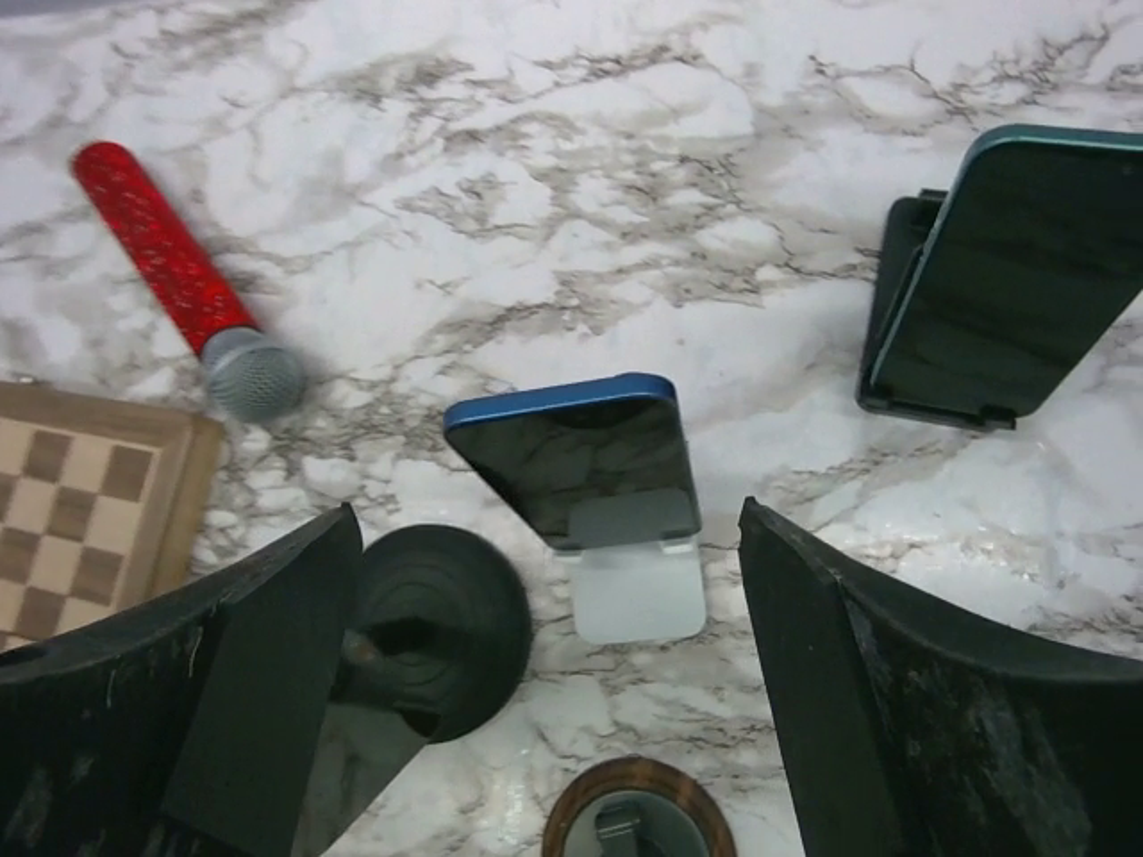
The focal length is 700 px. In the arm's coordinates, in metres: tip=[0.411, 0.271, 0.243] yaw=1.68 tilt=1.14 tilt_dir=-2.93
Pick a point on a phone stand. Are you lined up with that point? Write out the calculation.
Phone stand: at (636, 590)
Where the gripper would land, going straight down: (661, 576)
Gap right in the picture ≈ -0.013 m
Gap up in the picture ≈ -0.007 m
Picture right, in the arm's axes = (cos(yaw), sin(yaw)) = (cos(1.68), sin(1.68)) = (-0.109, 0.994)
Picture up, in the arm's axes = (-sin(yaw), cos(yaw)) = (-0.994, -0.109)
Move = gap right * picture right + gap up * picture up = -0.013 * (-0.109, 0.994) + (-0.007) * (-0.994, -0.109) = (0.008, -0.012) m
Goal = tip + move = (0.411, 0.271) + (0.008, -0.012) = (0.419, 0.259) m
Length of the move = sqrt(0.008^2 + (-0.012)^2) = 0.014 m
Lined up (within 0.02 m)? 0.014 < 0.02, so yes
